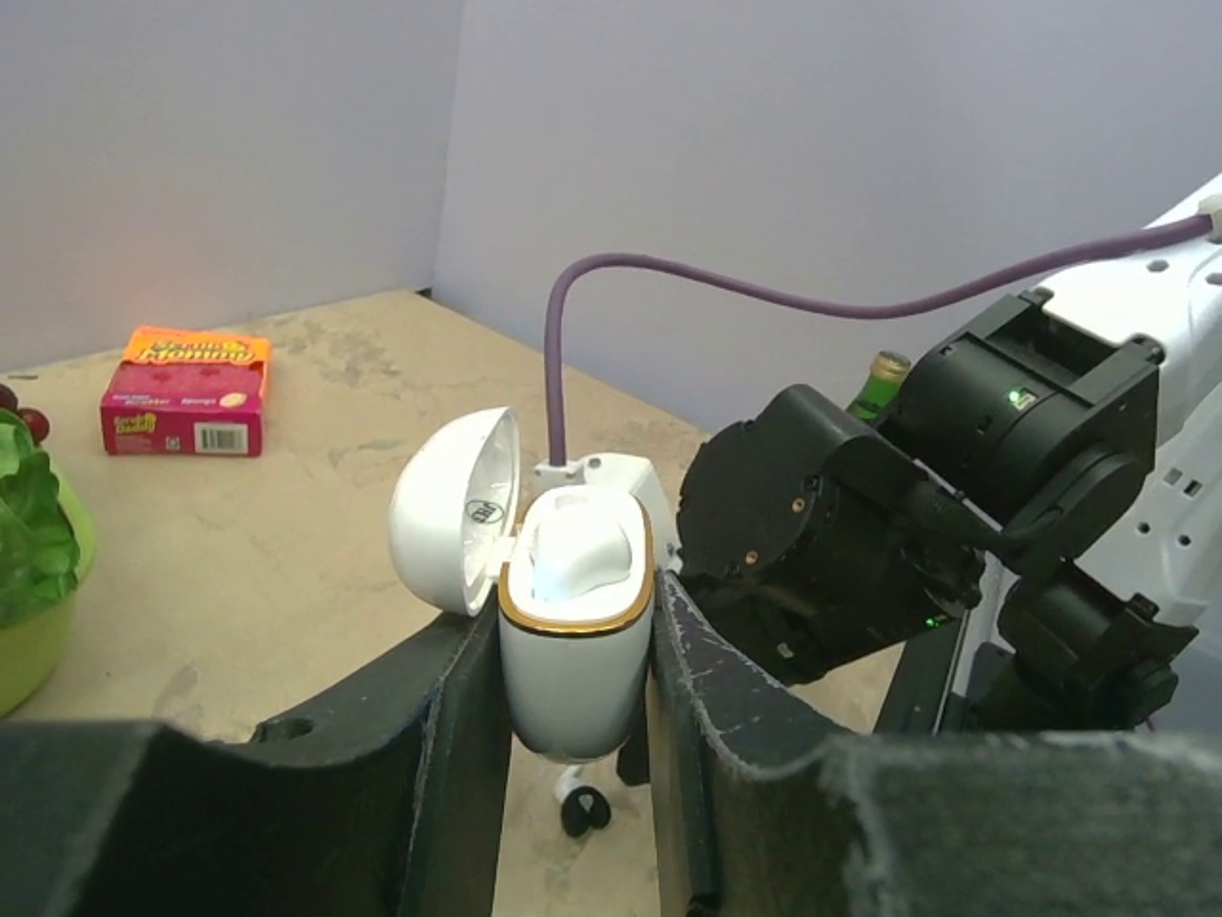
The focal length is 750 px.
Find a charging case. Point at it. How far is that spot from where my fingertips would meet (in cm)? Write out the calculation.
Where the fingertips would meet: pixel (581, 587), depth ≈ 14.8 cm
Charging case: pixel (569, 568), depth ≈ 10.3 cm
Ahead = object depth − fingertip depth = 10.3 − 14.8 = -4.5 cm
Right of the fingertips ≈ 0.1 cm
Down from the fingertips ≈ -1.0 cm
Total distance = √(ahead² + right² + down²) = √((-4.5)² + 0.1² + (-1.0)²) = 4.6 cm
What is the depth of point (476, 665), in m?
0.095
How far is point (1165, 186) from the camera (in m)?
0.574
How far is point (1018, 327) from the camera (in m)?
0.280
